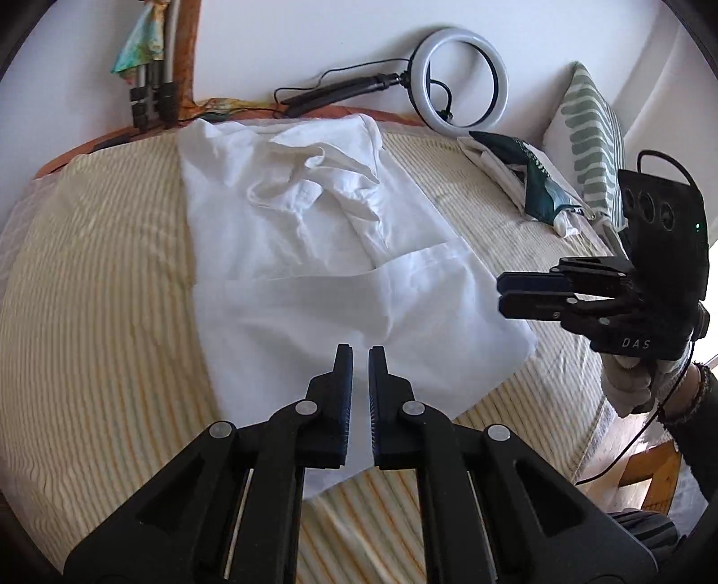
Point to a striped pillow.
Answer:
(592, 134)

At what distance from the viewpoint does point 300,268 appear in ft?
0.64

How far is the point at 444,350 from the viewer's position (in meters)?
0.19

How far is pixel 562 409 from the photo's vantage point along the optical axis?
0.19m

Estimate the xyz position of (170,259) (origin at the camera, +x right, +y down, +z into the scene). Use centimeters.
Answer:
(-14.3, -1.9, 17.4)

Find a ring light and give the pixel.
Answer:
(461, 80)

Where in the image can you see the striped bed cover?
[98,287]

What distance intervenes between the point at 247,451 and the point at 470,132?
520mm

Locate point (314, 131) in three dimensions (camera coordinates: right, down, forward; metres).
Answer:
(-0.052, -0.175, 0.281)

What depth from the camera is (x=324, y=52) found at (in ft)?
1.09

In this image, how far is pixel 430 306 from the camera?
0.21 metres

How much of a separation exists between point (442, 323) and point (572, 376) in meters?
0.18

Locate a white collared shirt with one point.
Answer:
(314, 252)

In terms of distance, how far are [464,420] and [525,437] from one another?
0.07 m

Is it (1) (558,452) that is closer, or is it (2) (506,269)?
(1) (558,452)

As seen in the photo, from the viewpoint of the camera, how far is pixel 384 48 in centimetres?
35.6

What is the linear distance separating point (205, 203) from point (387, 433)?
22.2cm

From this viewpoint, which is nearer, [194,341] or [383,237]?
[194,341]

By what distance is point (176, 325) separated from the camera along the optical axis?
5.91 inches

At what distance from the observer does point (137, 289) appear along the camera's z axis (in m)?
0.15

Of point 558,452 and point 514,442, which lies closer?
point 514,442
